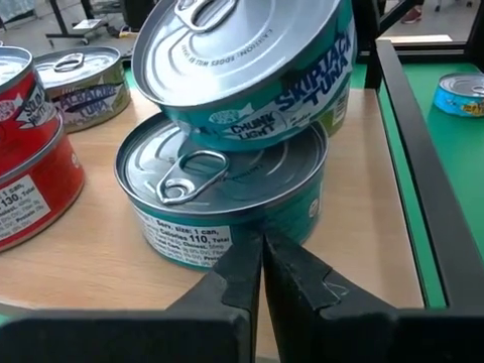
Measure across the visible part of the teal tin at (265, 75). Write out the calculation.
Physical size ≈ 7.5 cm
Opposite edges: (133, 75), (350, 75)
Size in the image = 350 - 133 = 217 px
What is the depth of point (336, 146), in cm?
18.0
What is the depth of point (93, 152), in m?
0.202
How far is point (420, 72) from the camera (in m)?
0.585
